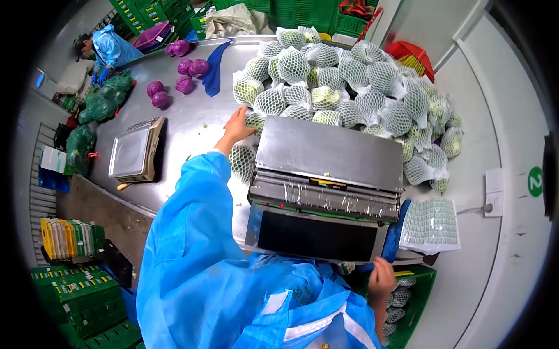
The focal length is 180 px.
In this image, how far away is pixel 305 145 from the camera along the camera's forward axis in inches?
21.20

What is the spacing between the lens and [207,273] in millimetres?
175

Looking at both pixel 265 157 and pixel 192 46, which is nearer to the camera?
pixel 265 157

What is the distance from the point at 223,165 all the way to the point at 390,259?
70.3 cm

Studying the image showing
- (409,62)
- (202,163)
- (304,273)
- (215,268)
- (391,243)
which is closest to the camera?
(215,268)

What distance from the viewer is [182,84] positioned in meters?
0.710

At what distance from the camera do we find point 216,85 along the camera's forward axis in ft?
2.496

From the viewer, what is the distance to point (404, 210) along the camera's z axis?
627mm

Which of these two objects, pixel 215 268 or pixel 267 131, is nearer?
pixel 215 268

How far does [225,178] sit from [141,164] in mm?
524

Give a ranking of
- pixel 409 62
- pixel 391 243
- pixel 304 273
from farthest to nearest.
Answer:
pixel 409 62 > pixel 391 243 > pixel 304 273

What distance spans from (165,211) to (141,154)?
0.566 meters

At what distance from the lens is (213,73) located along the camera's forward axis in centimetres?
77.0

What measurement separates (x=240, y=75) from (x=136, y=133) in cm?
59.1

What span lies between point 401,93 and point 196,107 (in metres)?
0.912

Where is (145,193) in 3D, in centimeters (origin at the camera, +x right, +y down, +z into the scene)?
(-68.6, 8.7, 69.3)

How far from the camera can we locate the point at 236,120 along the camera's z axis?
54.4 centimetres

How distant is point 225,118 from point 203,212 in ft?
1.873

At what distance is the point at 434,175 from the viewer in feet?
1.742

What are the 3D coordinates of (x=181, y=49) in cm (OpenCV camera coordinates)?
(-63.4, -79.1, 77.3)

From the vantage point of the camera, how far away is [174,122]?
755 millimetres

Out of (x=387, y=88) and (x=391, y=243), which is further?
(x=391, y=243)

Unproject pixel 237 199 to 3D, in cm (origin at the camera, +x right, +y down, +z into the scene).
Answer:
(-17.9, 9.0, 67.7)
